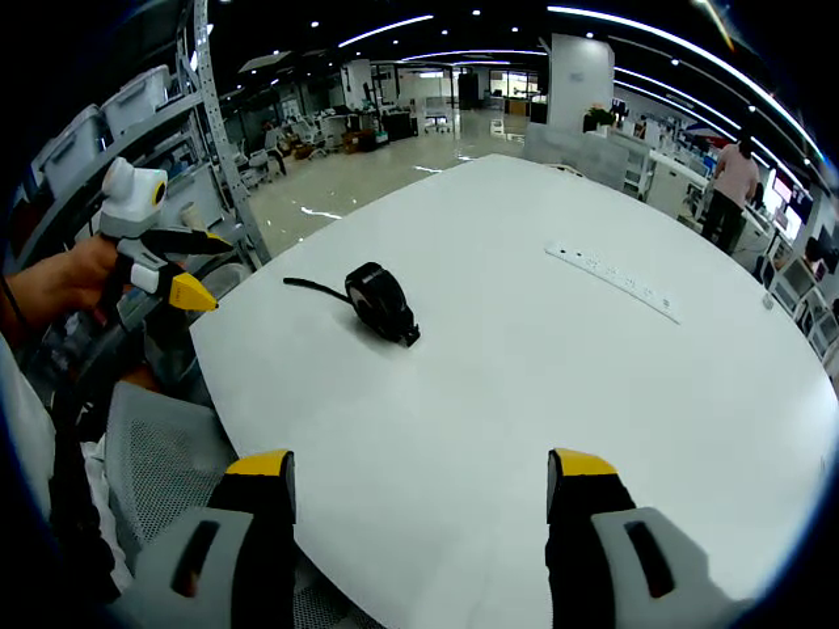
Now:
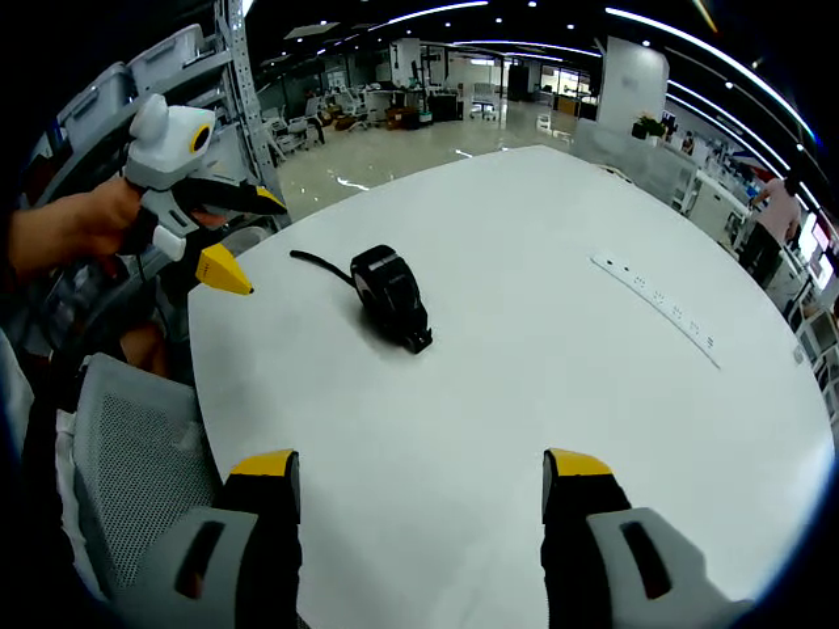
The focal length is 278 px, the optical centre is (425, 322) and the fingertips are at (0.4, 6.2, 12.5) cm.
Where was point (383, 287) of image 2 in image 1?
[376, 296]
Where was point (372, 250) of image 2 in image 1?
[363, 267]
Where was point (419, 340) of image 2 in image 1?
[409, 335]
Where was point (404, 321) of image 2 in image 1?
[395, 322]
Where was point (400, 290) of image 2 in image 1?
[390, 296]
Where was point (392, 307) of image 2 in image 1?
[385, 311]
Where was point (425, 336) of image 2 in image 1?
[413, 331]
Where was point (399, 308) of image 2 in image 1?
[390, 311]
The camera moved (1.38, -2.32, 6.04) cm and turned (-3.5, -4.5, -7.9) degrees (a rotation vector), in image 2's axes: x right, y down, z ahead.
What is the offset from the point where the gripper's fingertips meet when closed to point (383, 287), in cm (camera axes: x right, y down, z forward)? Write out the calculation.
Same point in image 1: (376, 296)
Lens distortion: small
Corrected for the turn = (376, 296) rotated by (3.5, 4.5, 7.9) degrees = (403, 274)
Shift in x = 403 - 383 = 20 px
Pixels from centre = 403 - 425 = -22 px
Depth = (focal length * move right - pixels from centre * move ahead) / shift = (278 * 1.38 - (-22) * 6.04) / 20 = (383.64 - (-132.88)) / 20 = 516.52 / 20 = 25.8 cm
Right of the camera = (x - centre x) * depth / focal length = (383 - 425) * 25.8 / 278 = -3.9 cm
Down from the camera = (y - centre y) * depth / focal length = (287 - 322) * 25.8 / 278 = -3.2 cm
Offset = (right, down, depth) - fingertips = (-3.9, -3.2, 25.8) - (0.4, 6.2, 12.5) = (-4.3, -9.4, 13.3) cm
Would the fingertips close on that exact spot? no
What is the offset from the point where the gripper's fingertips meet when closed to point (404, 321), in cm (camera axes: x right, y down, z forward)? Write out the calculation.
Same point in image 1: (395, 322)
Lens distortion: small
Corrected for the turn = (395, 322) rotated by (3.5, 4.5, 7.9) degrees = (418, 302)
Shift in y = 302 - 321 = -19 px
Pixels from centre = 302 - 322 = -20 px
Depth = (focal length * move down - pixels from centre * move ahead) / shift = (278 * (-2.32) - (-20) * 6.04) / (-19) = (-644.96 - (-120.8)) / (-19) = -524.16 / (-19) = 27.6 cm
Right of the camera = (x - centre x) * depth / focal length = (404 - 425) * 27.6 / 278 = -2.1 cm
Down from the camera = (y - centre y) * depth / focal length = (321 - 322) * 27.6 / 278 = -0.1 cm
Offset = (right, down, depth) - fingertips = (-2.1, -0.1, 27.6) - (0.4, 6.2, 12.5) = (-2.5, -6.3, 15.1) cm
Would the fingertips close on that exact spot? no
